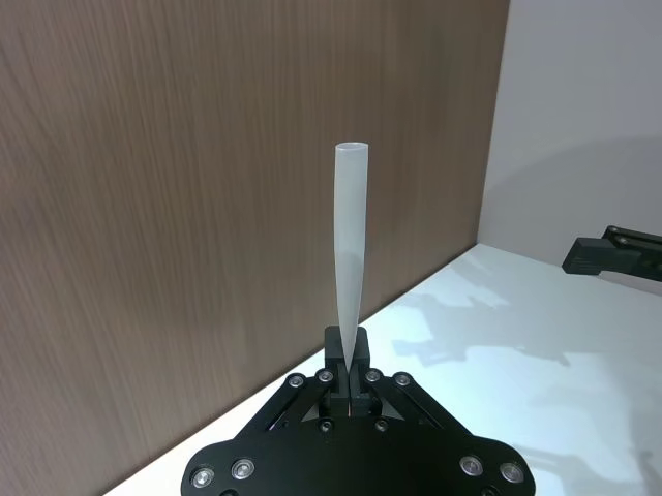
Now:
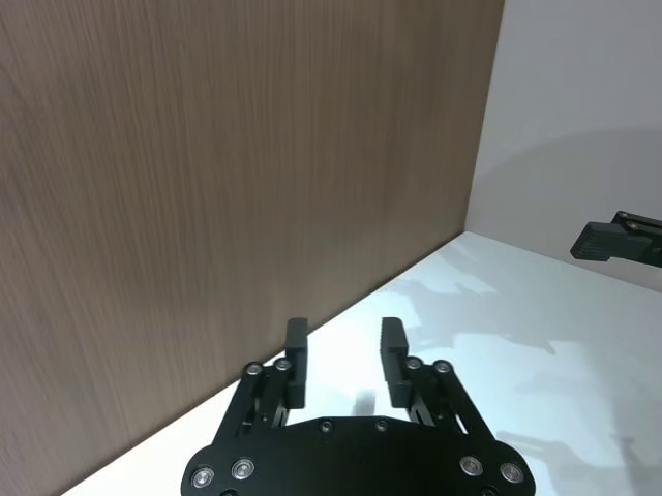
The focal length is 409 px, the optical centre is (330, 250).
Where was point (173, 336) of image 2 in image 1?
[188, 352]
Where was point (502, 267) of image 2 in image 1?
[515, 278]
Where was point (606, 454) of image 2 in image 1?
[623, 468]
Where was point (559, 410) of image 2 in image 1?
[573, 424]
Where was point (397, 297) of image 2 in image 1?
[409, 311]
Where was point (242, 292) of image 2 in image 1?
[255, 309]
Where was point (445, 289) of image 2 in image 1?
[457, 302]
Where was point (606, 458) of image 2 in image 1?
[623, 472]
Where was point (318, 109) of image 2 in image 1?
[324, 130]
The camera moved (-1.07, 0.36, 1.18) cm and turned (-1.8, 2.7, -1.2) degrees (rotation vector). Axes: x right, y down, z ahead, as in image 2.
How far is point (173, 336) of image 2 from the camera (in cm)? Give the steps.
Same point in image 1: (188, 352)
Lens distortion: small
With the camera's turn undone = (188, 352) rotated by (1.8, -2.7, 1.2) degrees = (165, 337)
Disparity in x = 165 - 173 = -8 px, too small to triangulate
Estimated depth ≈ 36.8 cm
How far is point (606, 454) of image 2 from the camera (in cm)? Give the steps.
Same point in image 1: (623, 468)
Lens distortion: small
With the camera's turn undone = (623, 468) rotated by (1.8, -2.7, 1.2) degrees = (586, 451)
Disparity in x = 586 - 606 = -20 px
Pixels from centre = 586 - 330 = 256 px
Depth = (focal length × move right - pixels from centre × move ahead) / disparity = (409 × (-1.07) - 256 × 1.18) / (-20) = (-437.63 - 302.08) / (-20) = -739.71 / (-20) = 37.0 cm
